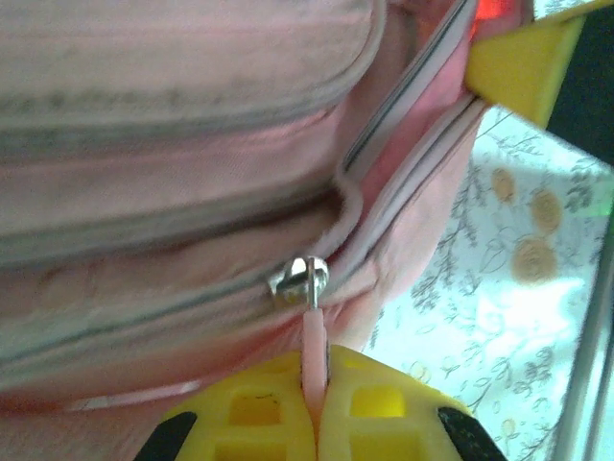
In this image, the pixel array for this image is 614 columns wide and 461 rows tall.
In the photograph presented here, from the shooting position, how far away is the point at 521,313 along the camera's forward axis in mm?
226

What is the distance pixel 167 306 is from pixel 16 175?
0.054 m

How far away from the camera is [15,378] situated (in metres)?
0.093

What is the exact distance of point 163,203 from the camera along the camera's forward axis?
4.19 inches

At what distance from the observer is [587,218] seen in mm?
261

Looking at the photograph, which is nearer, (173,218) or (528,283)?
(173,218)

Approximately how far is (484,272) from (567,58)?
0.441 ft

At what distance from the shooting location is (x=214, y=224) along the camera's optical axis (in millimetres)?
113

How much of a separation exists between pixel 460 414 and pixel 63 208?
0.346 ft

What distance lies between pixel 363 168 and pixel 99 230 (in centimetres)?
8.1

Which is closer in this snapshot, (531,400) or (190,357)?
(190,357)

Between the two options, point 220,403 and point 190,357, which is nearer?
point 220,403

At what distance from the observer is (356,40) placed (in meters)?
0.135

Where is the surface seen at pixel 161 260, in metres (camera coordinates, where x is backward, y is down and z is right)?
(-0.108, 0.009, -0.043)

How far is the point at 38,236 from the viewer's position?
0.099 metres

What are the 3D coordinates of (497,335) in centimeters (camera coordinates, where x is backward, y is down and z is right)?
(-21.7, 6.1, 11.0)

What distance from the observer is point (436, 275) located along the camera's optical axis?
0.683 ft

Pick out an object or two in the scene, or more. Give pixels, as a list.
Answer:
- metal slider (302, 279)
